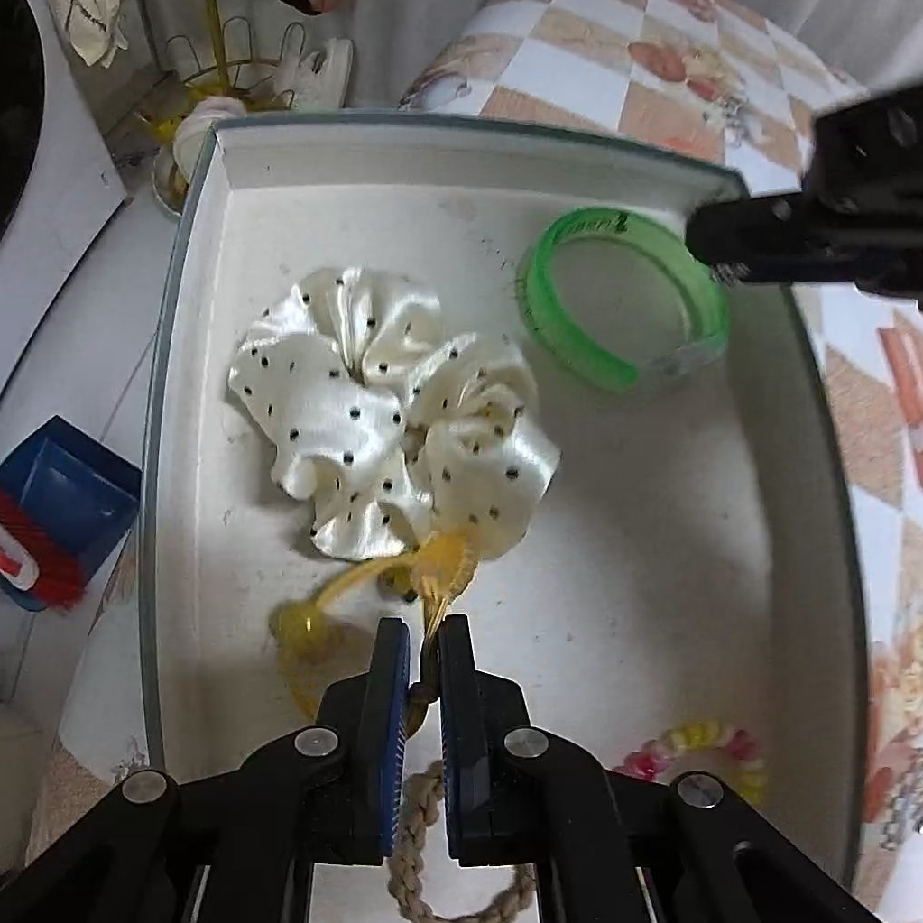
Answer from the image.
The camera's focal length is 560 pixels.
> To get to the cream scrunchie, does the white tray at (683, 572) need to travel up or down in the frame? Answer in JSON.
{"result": "up"}
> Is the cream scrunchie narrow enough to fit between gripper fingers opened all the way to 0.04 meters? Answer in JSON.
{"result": false}
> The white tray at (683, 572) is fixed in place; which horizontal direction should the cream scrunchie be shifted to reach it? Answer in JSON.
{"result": "right"}
